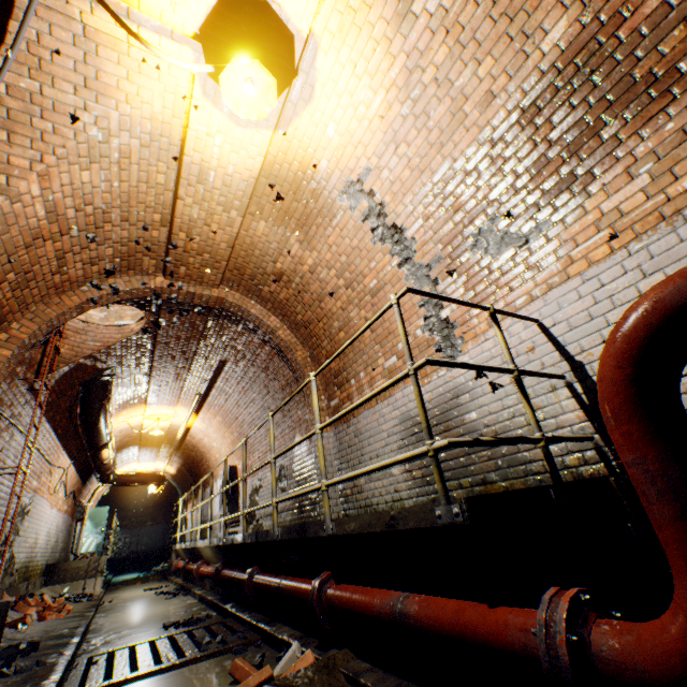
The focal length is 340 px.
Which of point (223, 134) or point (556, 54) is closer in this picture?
point (556, 54)

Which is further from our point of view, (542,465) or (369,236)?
(369,236)

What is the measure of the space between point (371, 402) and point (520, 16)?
13.3 ft

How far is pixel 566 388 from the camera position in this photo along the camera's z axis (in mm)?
2604

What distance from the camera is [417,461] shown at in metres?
3.90

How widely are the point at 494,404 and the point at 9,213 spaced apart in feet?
16.1

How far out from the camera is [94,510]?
16609mm

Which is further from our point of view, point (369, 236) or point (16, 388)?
point (16, 388)

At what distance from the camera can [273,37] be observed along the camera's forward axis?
9.75 ft

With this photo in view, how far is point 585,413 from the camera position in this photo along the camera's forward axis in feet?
8.11

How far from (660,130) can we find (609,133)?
30 cm

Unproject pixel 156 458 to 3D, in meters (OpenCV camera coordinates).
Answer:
(-8.99, 5.54, 16.48)

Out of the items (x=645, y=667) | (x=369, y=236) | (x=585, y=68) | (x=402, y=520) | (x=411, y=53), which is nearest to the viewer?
(x=645, y=667)

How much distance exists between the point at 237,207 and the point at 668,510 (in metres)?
4.75

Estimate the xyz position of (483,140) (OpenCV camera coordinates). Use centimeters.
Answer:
(126, -183, 310)

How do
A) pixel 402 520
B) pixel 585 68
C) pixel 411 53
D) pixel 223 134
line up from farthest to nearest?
1. pixel 223 134
2. pixel 411 53
3. pixel 585 68
4. pixel 402 520

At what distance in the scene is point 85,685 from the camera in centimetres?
299

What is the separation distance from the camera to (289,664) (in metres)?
2.66

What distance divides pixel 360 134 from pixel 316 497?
5.43m

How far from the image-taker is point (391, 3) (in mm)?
2848

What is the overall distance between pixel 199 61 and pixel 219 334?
4.97m

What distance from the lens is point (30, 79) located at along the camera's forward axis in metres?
2.95

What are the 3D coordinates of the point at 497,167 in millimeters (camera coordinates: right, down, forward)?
(1385, -1578, 3088)
